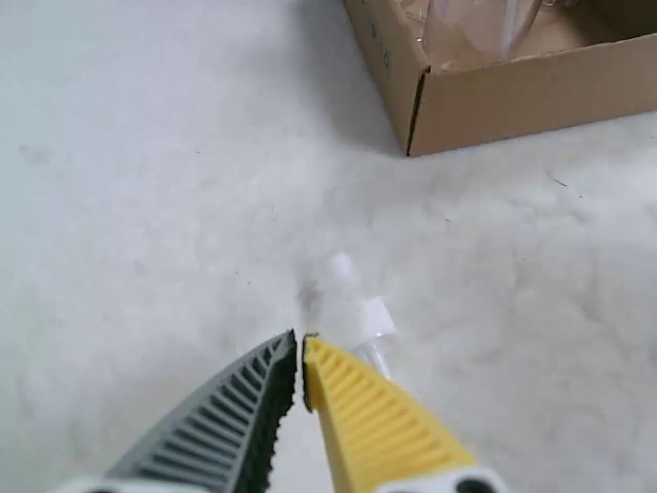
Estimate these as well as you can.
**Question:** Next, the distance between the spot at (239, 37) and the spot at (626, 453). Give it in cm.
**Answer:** Around 27.2 cm.

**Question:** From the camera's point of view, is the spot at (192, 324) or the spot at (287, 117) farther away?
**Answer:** The spot at (287, 117).

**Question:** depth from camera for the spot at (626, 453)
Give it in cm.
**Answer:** Around 16.0 cm.

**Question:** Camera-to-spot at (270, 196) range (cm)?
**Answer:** Around 21.6 cm.

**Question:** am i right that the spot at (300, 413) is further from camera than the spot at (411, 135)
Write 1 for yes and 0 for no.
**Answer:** 0

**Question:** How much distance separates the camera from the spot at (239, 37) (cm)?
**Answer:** Around 27.1 cm.

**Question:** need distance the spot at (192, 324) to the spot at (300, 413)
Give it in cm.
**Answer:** Around 5.6 cm.

